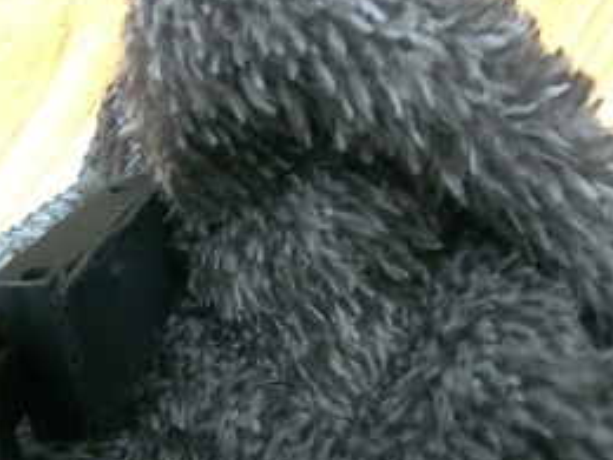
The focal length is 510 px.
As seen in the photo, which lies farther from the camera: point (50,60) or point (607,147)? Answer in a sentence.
I think point (50,60).
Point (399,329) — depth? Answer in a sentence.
It's 7.3 cm away.
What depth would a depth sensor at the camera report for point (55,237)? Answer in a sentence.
The camera is 7.3 cm from point (55,237).
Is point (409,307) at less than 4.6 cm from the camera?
no
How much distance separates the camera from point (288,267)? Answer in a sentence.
It's roughly 7.6 cm from the lens.
